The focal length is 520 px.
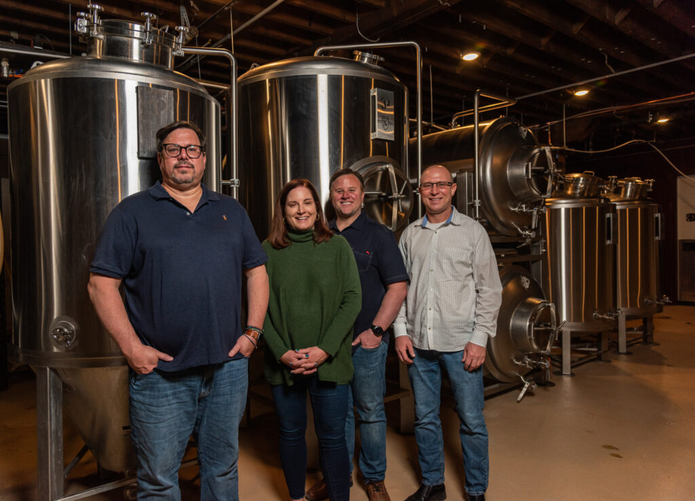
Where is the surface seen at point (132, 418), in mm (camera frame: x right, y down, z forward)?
(-755, 590, 1812)

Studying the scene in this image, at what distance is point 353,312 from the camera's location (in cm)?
213

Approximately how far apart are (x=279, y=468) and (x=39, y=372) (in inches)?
55.7

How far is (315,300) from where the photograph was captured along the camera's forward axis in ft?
6.84

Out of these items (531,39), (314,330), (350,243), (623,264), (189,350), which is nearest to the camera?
(189,350)

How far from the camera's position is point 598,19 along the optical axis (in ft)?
14.1

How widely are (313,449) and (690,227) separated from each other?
9078 millimetres

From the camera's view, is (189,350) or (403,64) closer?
(189,350)

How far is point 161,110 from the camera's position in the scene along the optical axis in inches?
89.2

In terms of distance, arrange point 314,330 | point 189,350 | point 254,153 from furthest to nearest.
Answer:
point 254,153 > point 314,330 > point 189,350

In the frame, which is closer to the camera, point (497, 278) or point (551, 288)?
point (497, 278)

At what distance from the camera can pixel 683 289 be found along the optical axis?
31.0ft

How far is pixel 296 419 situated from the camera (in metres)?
2.14

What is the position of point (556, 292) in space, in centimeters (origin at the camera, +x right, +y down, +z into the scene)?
(207, 41, 511)

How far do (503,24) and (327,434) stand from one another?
12.3 feet

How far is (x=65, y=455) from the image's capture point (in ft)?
10.7

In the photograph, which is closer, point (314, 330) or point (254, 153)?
point (314, 330)

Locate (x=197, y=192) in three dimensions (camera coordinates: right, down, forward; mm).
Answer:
(-548, -211, 1879)

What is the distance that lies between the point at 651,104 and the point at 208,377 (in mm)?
6532

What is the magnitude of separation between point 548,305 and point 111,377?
3125mm

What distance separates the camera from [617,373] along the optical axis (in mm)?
5090

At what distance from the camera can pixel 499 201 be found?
12.9ft

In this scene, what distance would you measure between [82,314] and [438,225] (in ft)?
5.40
